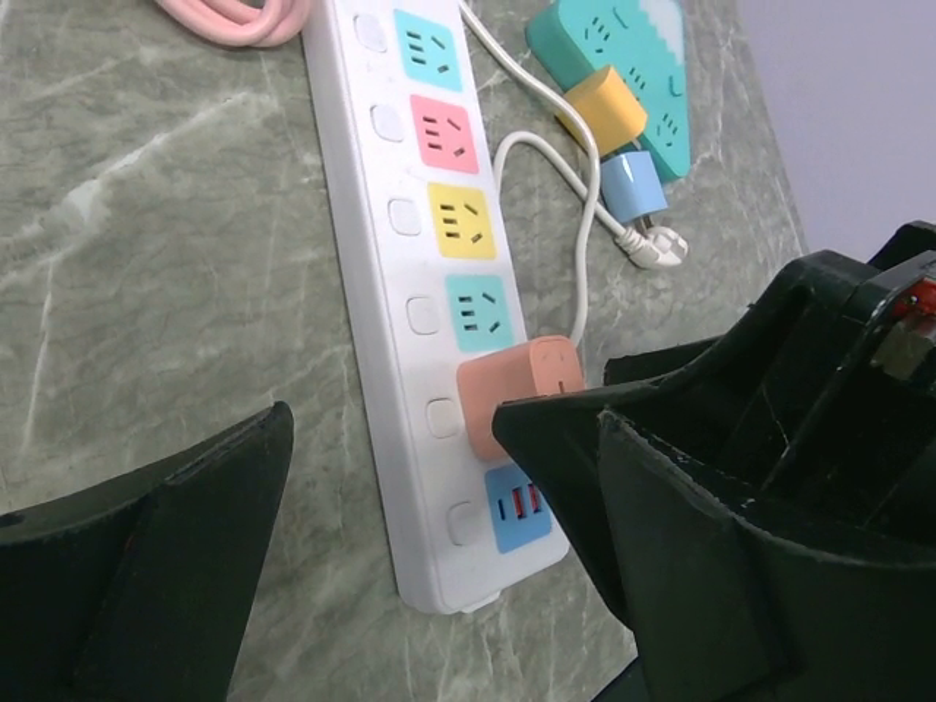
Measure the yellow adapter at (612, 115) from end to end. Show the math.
Real size: about 4.8 cm
Edge pixels: (589, 77), (628, 142)
Apparent size = sqrt((628 - 589)^2 + (142 - 77)^2) = 76 px
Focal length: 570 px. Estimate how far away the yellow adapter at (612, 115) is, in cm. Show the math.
Depth = focal length * real size / apparent size = 570 * 4.8 / 76 = 36.0 cm
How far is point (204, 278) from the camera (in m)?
0.21
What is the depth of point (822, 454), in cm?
11.8
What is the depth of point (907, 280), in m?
0.10
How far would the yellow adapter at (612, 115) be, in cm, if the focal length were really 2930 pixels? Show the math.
Depth = focal length * real size / apparent size = 2930 * 4.8 / 76 = 185.1 cm
